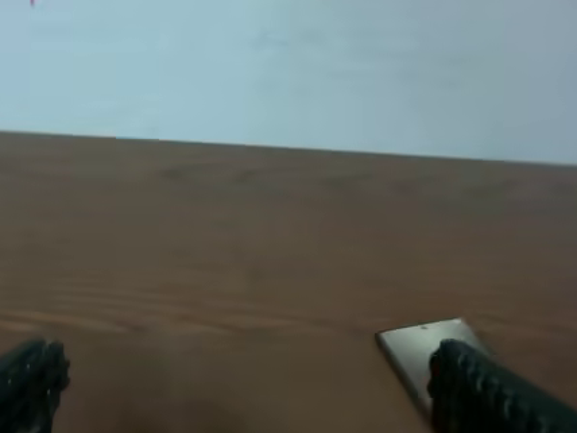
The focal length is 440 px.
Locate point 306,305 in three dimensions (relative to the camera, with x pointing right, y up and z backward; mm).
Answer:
(14, -72, -360)

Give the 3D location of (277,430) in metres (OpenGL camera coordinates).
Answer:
(-0.007, -0.128, -0.263)

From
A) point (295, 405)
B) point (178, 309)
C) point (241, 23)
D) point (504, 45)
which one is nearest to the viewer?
point (295, 405)

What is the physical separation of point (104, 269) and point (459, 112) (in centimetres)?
52.0

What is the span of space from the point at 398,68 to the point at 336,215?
240 mm

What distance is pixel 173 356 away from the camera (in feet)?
0.967

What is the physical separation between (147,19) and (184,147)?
0.164m

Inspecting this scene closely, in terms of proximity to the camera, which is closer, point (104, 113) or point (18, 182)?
point (18, 182)

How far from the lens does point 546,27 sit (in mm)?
591

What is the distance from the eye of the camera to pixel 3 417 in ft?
0.236

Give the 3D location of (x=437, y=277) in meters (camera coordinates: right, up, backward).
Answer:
(0.137, -0.056, -0.421)

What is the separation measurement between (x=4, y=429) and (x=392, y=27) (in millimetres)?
593

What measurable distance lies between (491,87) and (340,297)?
421 mm

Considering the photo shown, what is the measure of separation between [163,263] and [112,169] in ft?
0.630

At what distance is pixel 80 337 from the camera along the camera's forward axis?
0.294 meters

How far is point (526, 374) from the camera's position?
0.334m

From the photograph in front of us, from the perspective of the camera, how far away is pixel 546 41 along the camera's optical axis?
1.970 ft

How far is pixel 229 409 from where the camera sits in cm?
26.9

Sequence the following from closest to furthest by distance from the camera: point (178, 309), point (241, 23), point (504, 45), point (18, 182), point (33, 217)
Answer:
point (178, 309) → point (33, 217) → point (18, 182) → point (241, 23) → point (504, 45)

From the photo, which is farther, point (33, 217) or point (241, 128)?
point (241, 128)

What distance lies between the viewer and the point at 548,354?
1.167ft

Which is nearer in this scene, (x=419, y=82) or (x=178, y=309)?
(x=178, y=309)

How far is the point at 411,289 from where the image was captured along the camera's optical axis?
0.399 m
